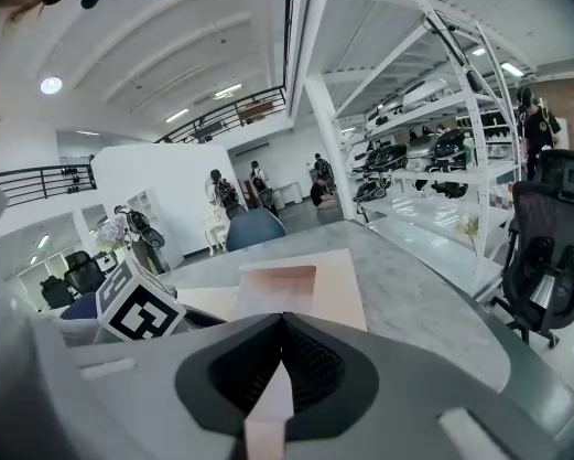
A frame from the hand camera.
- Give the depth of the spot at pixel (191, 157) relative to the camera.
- 3.11 m
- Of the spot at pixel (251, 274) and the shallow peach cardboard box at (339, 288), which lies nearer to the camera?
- the shallow peach cardboard box at (339, 288)
